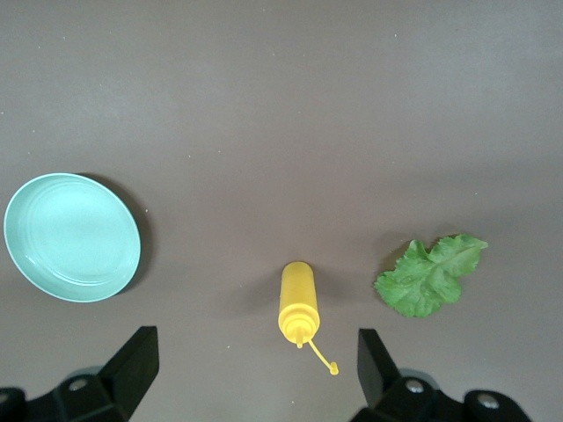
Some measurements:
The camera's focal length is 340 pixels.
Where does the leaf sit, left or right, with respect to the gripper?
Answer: Right
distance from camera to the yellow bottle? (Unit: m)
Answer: 0.374 meters
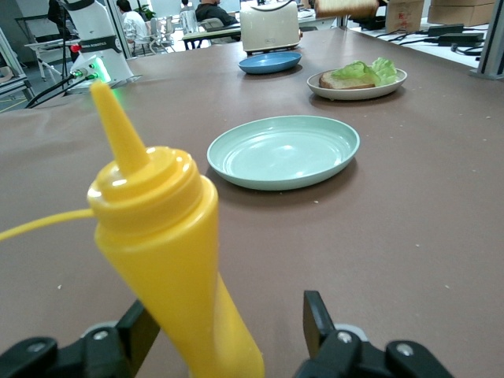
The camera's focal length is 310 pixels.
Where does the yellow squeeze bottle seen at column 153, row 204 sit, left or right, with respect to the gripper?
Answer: Left
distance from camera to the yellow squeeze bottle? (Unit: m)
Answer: 0.082 meters
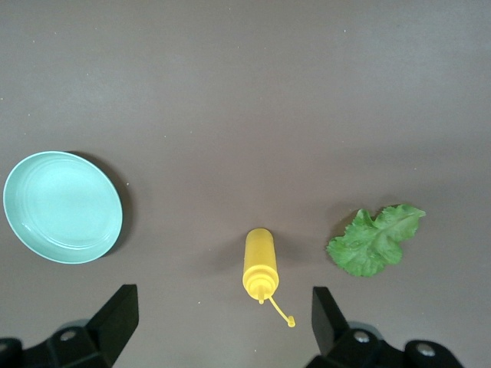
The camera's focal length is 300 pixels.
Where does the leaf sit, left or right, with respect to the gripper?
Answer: Right
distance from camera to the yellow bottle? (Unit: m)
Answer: 0.374 meters
